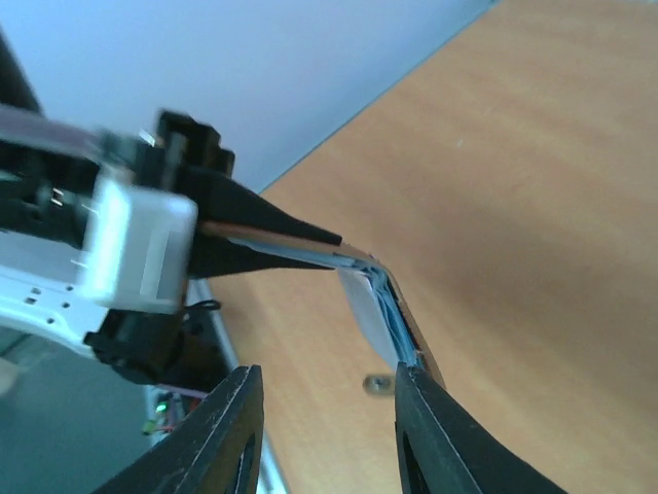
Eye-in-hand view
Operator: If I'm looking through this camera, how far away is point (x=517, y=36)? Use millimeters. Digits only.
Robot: 600
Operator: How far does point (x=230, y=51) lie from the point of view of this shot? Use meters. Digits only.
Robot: 0.603
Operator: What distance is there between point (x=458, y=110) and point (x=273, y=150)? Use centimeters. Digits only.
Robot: 32.1
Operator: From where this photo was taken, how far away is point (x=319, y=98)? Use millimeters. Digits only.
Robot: 707
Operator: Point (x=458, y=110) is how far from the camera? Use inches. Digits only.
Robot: 22.3
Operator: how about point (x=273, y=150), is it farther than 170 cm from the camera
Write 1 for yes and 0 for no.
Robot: 0
